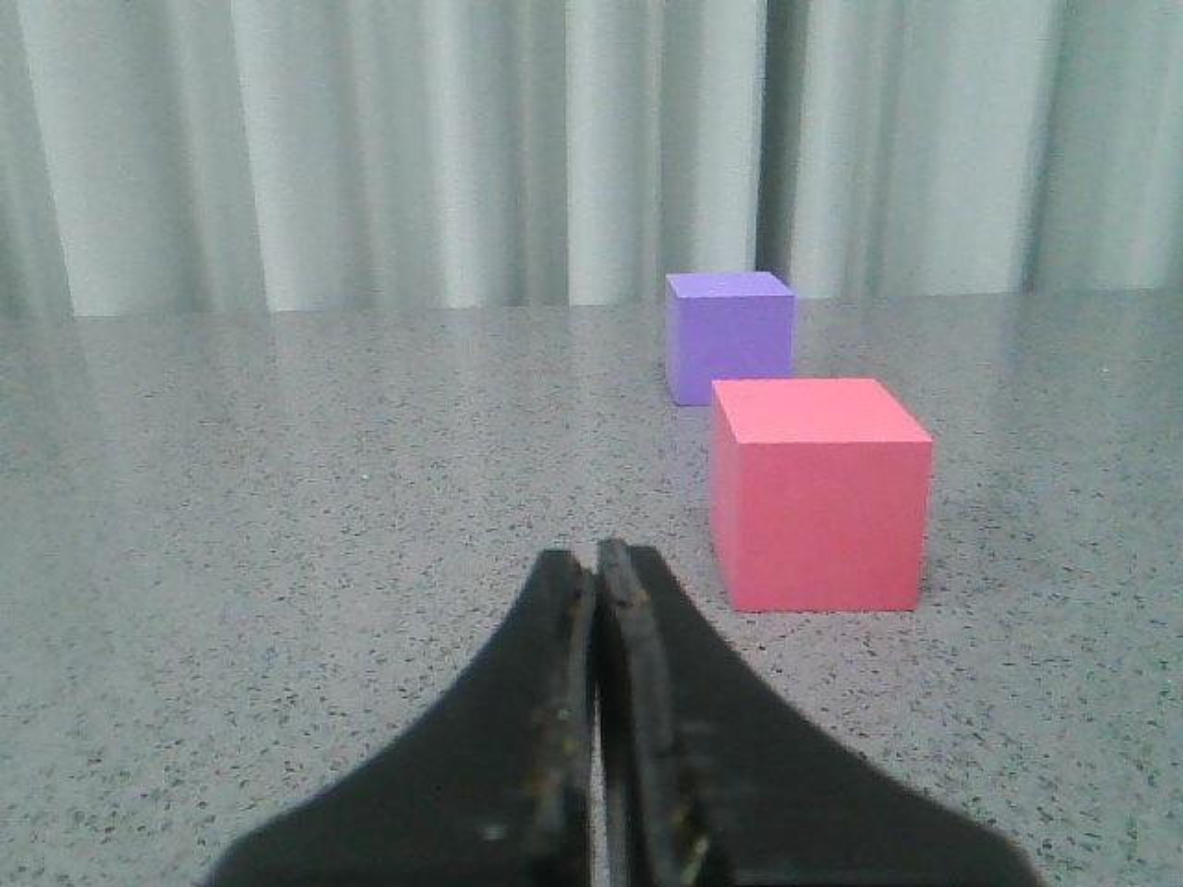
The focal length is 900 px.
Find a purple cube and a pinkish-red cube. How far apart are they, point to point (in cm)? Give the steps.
Purple cube: at (729, 322), depth ≈ 46.8 cm
Pinkish-red cube: at (819, 461), depth ≈ 27.8 cm
Offset across the image ≈ 5.9 cm
Depth offset = 46.8 − 27.8 = 19.0 cm
Distance = √(offset across the image² + depth offset²) = √(5.9² + 19.0²) = 19.9 cm
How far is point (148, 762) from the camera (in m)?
0.236
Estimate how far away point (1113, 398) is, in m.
0.485
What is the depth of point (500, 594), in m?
0.309
